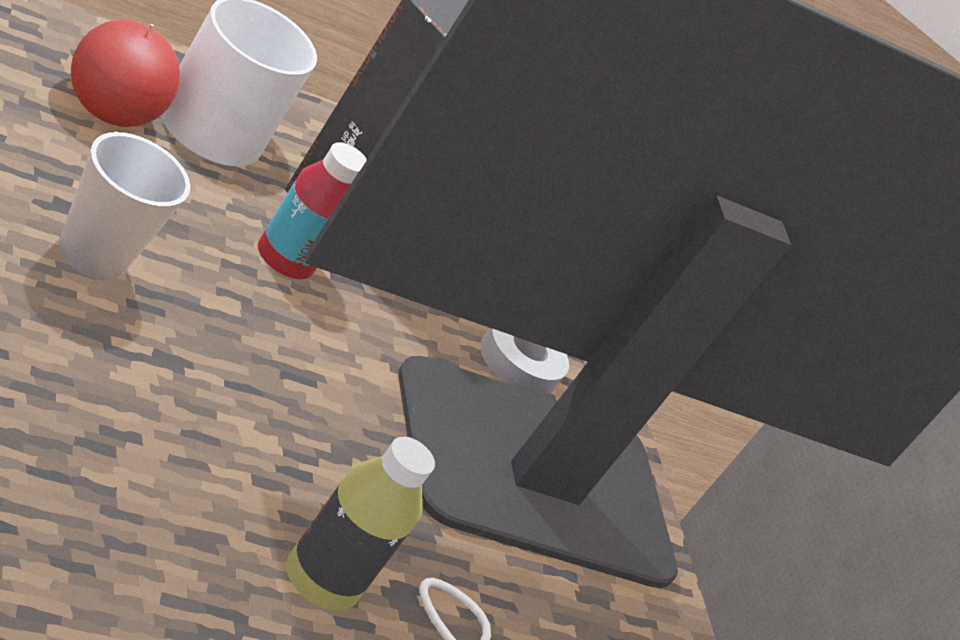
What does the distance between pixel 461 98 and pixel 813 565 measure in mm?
880

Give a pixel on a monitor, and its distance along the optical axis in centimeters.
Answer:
(660,248), 137.5 centimeters

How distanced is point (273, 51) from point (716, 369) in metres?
0.450

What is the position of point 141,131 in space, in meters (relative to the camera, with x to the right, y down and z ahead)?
(-0.261, -0.146, 1.567)

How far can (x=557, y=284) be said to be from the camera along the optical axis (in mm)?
1384

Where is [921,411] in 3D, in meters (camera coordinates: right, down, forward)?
(0.330, 0.068, 1.516)

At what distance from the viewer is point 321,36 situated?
3.170 meters

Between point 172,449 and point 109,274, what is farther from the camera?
point 109,274

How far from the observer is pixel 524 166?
4.307 ft

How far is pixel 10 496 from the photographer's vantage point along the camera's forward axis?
1.216 meters

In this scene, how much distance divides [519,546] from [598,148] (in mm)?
301

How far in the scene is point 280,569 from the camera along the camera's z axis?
1.293m

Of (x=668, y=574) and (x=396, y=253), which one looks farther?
(x=668, y=574)

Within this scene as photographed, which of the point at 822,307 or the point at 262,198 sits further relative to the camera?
the point at 262,198

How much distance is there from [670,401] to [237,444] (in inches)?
64.12

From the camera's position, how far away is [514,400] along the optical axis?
154.9 centimetres

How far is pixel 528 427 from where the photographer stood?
1533mm

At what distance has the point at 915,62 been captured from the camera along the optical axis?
4.264 ft
